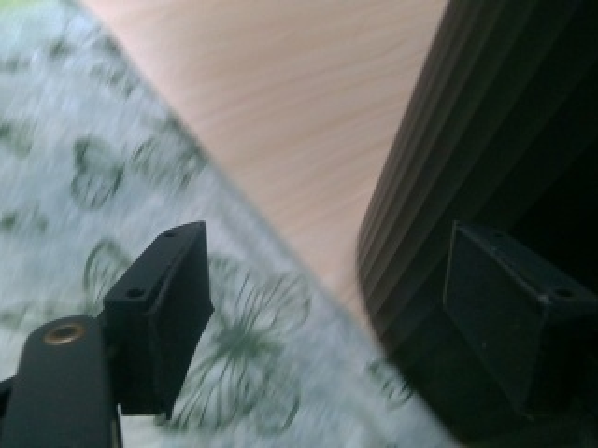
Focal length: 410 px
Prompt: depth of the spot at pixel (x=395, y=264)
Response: 16.0 cm.

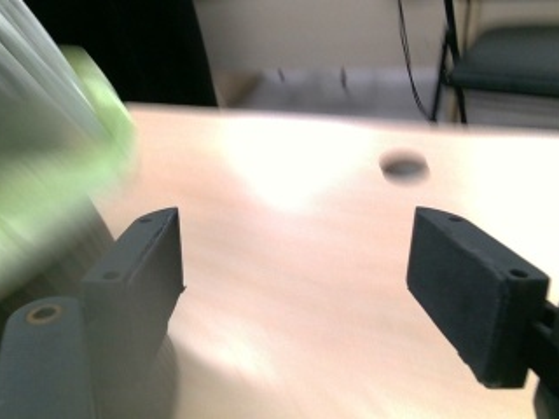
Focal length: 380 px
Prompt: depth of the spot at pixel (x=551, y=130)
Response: 139.6 cm.

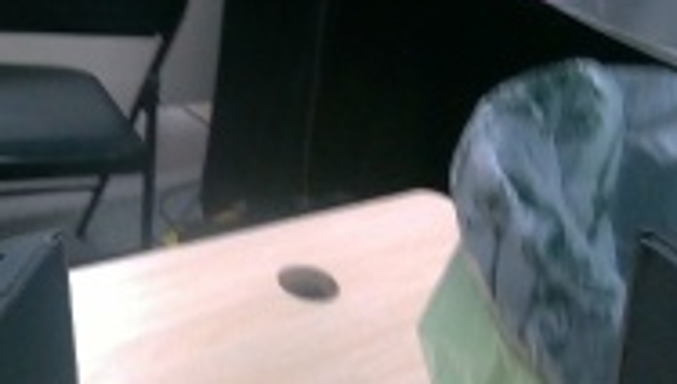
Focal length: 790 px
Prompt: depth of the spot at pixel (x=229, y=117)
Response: 159.6 cm.

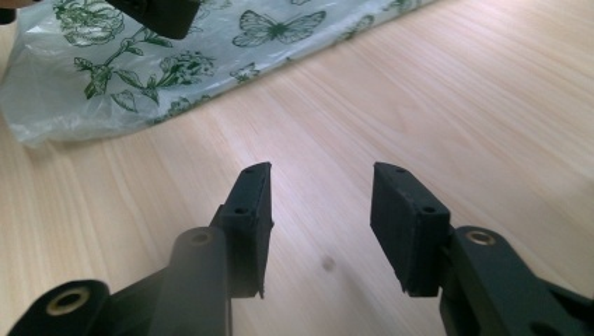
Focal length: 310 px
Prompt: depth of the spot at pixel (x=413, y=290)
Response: 7.7 cm.

